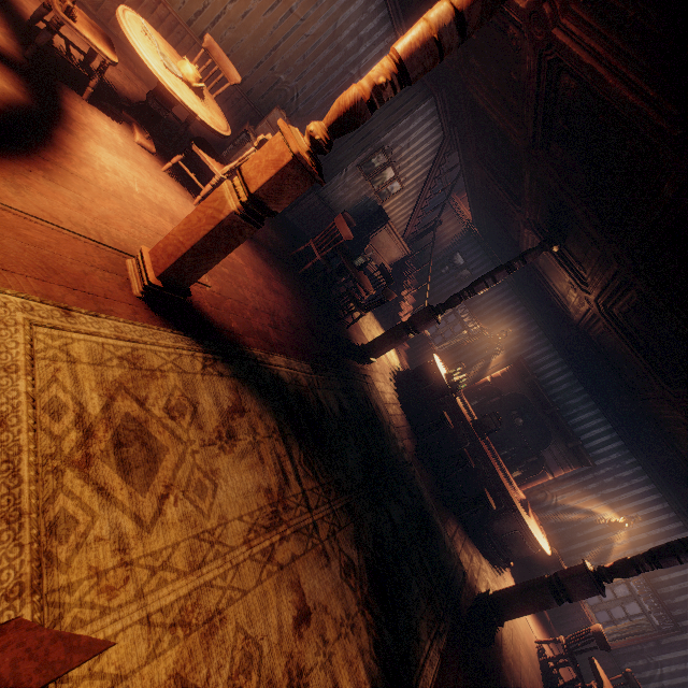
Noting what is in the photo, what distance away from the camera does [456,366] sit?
10.2 m

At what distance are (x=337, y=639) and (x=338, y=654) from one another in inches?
3.2

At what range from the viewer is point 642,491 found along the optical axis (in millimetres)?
8391

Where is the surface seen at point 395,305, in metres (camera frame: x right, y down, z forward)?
(1.57, -1.17, 10.58)

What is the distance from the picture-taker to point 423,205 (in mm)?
9352

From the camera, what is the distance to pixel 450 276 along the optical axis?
11.3 metres

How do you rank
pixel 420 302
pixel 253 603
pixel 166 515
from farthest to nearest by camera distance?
pixel 420 302, pixel 253 603, pixel 166 515

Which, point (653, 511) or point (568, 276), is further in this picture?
point (653, 511)

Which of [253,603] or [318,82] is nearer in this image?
[253,603]

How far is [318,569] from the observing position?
2701mm

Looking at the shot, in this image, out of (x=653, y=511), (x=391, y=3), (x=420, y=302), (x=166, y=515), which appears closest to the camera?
(x=166, y=515)

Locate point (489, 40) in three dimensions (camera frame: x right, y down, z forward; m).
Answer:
(1.76, -3.67, 4.15)

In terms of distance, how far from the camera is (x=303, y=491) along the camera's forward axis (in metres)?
3.05

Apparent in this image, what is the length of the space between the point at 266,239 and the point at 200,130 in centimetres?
227

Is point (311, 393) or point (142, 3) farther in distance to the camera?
point (142, 3)

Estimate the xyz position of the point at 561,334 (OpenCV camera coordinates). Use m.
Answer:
(5.73, -0.24, 9.05)

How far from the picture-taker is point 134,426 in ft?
6.76

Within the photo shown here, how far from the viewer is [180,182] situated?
4289 mm

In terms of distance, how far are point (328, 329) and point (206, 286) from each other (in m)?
2.79

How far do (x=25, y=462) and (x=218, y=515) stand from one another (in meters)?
1.08

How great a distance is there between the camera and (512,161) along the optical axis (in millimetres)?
5594

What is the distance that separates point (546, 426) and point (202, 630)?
31.4 ft

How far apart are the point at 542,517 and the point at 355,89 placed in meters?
10.7
